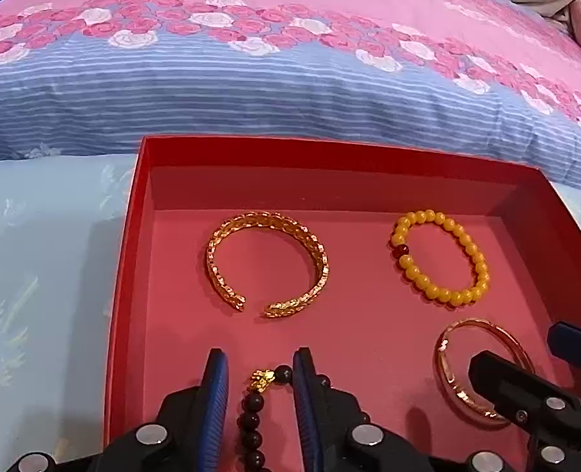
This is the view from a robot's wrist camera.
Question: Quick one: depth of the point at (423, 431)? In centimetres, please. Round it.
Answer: Approximately 15 cm.

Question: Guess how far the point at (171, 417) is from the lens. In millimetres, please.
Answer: Approximately 84 mm.

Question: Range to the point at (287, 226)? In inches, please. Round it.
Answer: Approximately 8 in.

